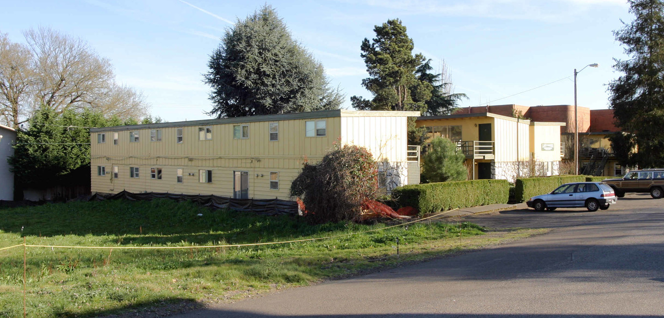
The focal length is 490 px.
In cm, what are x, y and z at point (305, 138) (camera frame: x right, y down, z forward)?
(-132, -104, 2451)

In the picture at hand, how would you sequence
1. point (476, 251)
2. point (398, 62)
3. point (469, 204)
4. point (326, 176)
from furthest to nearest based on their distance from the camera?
1. point (398, 62)
2. point (469, 204)
3. point (326, 176)
4. point (476, 251)

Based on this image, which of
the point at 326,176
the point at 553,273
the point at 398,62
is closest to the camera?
the point at 553,273

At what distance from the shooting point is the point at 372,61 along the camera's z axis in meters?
45.6

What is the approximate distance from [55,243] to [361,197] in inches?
483

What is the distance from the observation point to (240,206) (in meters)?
26.4

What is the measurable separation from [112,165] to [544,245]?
3301 centimetres

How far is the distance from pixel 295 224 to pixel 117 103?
137 feet

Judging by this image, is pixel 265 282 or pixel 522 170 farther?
pixel 522 170

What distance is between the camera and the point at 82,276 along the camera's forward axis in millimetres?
10877

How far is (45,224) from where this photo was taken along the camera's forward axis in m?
26.6

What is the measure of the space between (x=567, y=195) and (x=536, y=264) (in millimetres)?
14240

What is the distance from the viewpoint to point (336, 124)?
23016 millimetres

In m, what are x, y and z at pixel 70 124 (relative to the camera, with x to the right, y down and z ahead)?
(-22.15, -2.96, 41.43)

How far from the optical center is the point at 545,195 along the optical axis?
79.5 feet

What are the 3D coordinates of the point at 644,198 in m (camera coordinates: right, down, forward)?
(19.67, 2.46, 30.96)

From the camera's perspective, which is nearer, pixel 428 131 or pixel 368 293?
pixel 368 293

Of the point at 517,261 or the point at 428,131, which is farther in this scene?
the point at 428,131

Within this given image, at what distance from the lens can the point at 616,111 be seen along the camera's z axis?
45276 mm

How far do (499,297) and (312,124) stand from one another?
55.6 ft

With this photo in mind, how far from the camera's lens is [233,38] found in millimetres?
43905

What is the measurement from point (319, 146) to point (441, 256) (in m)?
12.0

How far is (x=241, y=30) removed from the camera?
43.8m
